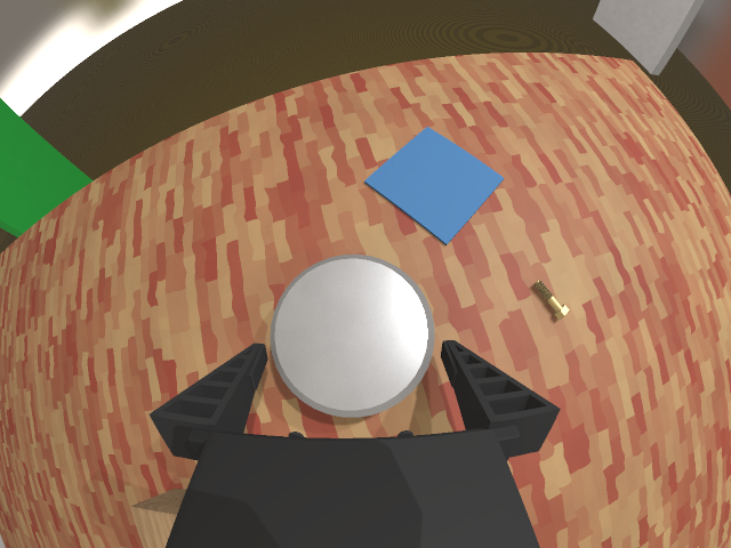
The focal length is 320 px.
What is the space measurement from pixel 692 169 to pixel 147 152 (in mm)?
602

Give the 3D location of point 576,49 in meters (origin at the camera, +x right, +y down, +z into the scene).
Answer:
(1.577, -1.679, 1.583)

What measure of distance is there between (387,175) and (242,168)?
11.7 cm

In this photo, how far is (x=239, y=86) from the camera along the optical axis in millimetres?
1577

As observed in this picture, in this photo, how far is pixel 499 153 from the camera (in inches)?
8.76

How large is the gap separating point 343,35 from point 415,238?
213.0 cm

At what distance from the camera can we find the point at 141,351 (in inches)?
7.59

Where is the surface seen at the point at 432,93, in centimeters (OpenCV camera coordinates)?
(6.0, -16.2, 24.8)

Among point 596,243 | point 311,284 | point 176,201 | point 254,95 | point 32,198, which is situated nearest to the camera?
point 311,284

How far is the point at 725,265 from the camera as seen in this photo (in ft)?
0.57

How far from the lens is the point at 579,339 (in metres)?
0.17

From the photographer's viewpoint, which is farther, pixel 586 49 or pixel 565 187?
pixel 586 49

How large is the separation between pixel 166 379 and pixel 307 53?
6.756ft

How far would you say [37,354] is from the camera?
7.77 inches

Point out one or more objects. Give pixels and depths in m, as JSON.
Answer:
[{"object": "tile", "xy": [435, 183], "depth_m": 0.214}, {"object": "bolt", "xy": [552, 300], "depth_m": 0.177}, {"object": "can", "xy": [352, 336], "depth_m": 0.153}]

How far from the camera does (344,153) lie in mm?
231

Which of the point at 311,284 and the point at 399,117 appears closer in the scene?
the point at 311,284

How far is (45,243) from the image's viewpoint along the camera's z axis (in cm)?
24.0
